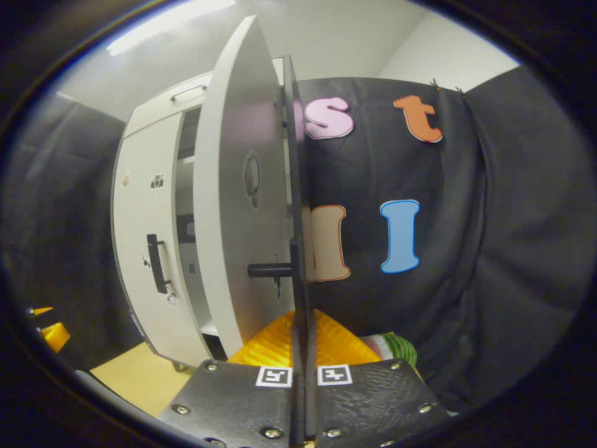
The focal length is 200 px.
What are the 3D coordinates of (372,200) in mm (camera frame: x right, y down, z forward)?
(271, -99, 693)

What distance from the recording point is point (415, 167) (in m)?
0.64

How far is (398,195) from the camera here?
67.0cm

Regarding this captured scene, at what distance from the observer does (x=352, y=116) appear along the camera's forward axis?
0.68 m

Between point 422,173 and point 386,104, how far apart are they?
374mm

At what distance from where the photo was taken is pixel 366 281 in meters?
0.74

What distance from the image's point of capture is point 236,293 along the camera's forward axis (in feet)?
0.35

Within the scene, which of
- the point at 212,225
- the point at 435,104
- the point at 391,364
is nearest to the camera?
the point at 391,364

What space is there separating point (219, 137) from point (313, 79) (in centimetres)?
96.8

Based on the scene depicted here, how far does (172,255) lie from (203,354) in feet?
1.09

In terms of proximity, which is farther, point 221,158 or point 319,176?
point 319,176

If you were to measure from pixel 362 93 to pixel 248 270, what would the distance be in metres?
0.94

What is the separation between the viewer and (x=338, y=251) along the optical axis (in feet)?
2.44

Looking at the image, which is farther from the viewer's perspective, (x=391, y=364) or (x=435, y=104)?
(x=435, y=104)

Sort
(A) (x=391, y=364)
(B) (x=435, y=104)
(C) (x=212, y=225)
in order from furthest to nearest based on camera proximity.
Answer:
(B) (x=435, y=104)
(C) (x=212, y=225)
(A) (x=391, y=364)

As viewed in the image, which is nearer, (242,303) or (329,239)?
(242,303)

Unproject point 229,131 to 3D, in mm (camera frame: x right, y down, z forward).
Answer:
(-44, -66, 107)

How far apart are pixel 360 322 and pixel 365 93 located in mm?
1168

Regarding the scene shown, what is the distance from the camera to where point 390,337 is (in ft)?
1.74

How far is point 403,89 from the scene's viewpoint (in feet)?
2.05

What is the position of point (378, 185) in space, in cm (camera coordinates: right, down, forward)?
(29.4, -16.2, 68.2)

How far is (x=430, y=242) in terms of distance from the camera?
65.9 centimetres

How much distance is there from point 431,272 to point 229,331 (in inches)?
32.61
